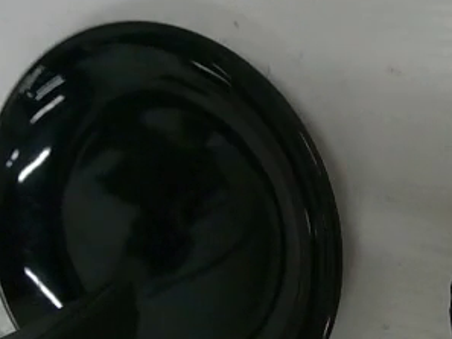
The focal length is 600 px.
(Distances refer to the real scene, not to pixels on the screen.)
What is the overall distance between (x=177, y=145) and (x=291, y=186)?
4.7 centimetres

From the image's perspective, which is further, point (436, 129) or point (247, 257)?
point (247, 257)

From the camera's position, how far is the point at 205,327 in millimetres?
216

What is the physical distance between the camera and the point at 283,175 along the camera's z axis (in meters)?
0.19

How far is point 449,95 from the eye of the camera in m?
0.17

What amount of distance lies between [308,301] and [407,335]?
3.4 cm

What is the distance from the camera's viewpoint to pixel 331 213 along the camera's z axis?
0.18m

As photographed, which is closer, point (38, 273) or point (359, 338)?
point (359, 338)

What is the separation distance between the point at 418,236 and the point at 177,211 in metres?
0.08

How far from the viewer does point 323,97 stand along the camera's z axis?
0.19m

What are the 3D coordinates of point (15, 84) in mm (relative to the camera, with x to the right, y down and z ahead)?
(-83, -34, 257)

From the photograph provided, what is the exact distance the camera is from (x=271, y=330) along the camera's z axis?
199 millimetres

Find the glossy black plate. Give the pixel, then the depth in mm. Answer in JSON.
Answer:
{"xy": [159, 223], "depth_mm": 221}

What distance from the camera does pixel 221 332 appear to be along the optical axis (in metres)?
0.21

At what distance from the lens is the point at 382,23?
0.588ft

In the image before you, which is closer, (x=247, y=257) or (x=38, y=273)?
(x=247, y=257)

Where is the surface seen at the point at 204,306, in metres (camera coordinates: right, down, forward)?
(-0.007, 0.049, 0.215)

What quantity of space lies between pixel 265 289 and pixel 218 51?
7.9 centimetres
